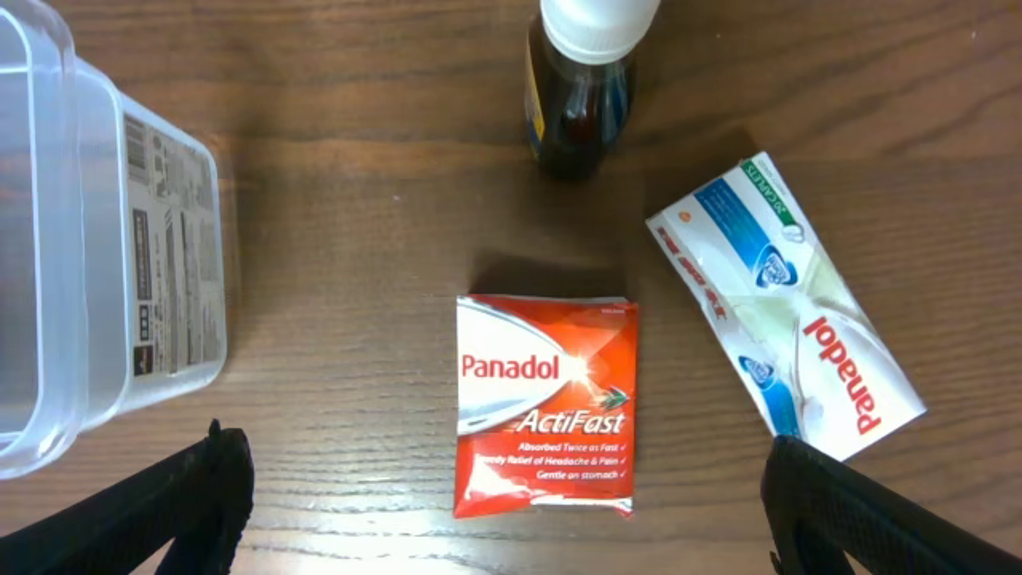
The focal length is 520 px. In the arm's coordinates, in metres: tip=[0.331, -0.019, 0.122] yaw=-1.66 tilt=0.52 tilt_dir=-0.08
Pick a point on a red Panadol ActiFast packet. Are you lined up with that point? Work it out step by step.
Red Panadol ActiFast packet: at (546, 406)
Spot straight below the gripper: (509, 403)
Offset right in the picture ≈ 0.014 m
Offset up in the picture ≈ -0.001 m
Picture right, in the arm's axes = (cos(yaw), sin(yaw)) = (cos(-1.66), sin(-1.66)) = (-0.089, -0.996)
Picture up, in the arm's axes = (-sin(yaw), cos(yaw)) = (0.996, -0.089)
Move = offset right × picture right + offset up × picture up = 0.014 × (-0.089, -0.996) + (-0.001) × (0.996, -0.089) = (-0.002, -0.014) m
Goal = tip + move = (0.331, -0.019) + (-0.002, -0.014) = (0.329, -0.033) m
Distance to move = √((-0.002)² + (-0.014)²) = 0.014 m
Lined up (within 0.02 m)? 0.014 < 0.02, so yes
